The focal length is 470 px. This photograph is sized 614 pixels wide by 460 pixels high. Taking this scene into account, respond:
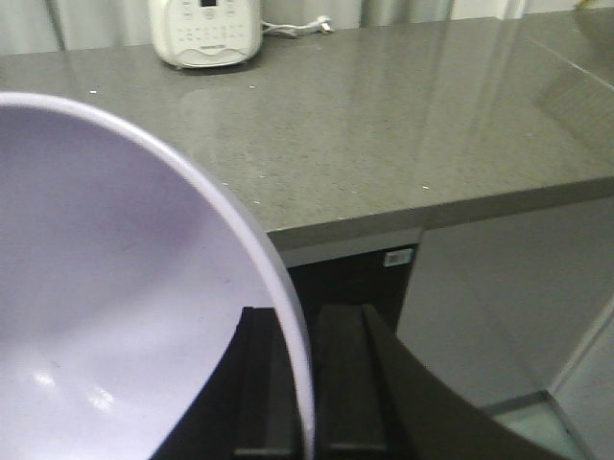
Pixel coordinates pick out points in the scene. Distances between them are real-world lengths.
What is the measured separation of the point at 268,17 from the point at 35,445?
1.037 m

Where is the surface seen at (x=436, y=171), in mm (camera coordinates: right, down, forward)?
(191, -63, 686)

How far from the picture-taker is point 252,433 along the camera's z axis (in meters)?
0.075

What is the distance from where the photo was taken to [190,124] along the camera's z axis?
30.29 inches

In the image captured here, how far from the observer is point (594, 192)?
2.336 feet

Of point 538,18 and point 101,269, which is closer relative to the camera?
point 101,269

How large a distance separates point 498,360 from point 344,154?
0.625m

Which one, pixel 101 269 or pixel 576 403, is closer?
pixel 101 269

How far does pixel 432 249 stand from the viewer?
713 millimetres

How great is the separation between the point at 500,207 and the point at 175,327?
0.612 m

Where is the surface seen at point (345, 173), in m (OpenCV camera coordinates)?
(0.058, -0.058, 0.674)

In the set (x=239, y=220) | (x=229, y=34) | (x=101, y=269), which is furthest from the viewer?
(x=229, y=34)

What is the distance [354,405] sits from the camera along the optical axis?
8.2 centimetres

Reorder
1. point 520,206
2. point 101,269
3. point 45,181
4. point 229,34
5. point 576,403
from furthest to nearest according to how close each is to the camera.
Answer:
point 576,403, point 229,34, point 520,206, point 101,269, point 45,181

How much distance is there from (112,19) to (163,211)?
3.275 feet

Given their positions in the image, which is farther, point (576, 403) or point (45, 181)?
point (576, 403)

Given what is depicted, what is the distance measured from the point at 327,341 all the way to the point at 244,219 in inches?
1.25

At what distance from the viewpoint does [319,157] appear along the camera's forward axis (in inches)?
27.72

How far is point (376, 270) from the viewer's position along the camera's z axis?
710mm

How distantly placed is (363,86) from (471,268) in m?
0.382

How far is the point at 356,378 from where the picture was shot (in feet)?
0.292

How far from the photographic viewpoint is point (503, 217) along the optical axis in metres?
0.702

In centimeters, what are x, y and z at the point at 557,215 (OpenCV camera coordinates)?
(38.9, 0.1, 73.5)
